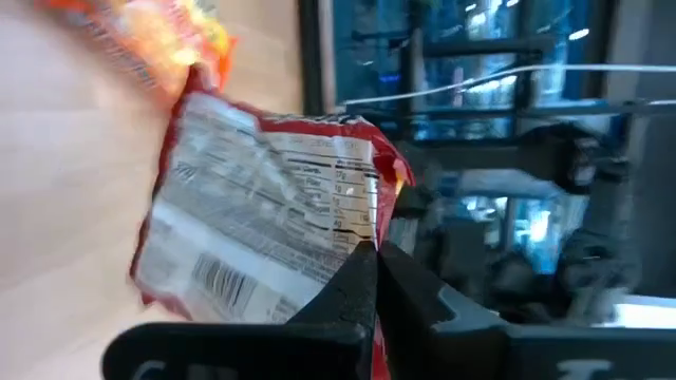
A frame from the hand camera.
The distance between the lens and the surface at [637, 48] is 101 inches.
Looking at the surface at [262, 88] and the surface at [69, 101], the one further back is the surface at [262, 88].
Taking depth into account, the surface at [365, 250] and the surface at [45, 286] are 8 inches apart.
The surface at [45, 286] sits 8 inches from the camera.
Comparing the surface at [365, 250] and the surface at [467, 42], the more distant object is the surface at [467, 42].
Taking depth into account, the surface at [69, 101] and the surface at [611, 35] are 137 inches apart.
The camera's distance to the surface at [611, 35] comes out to 102 inches.
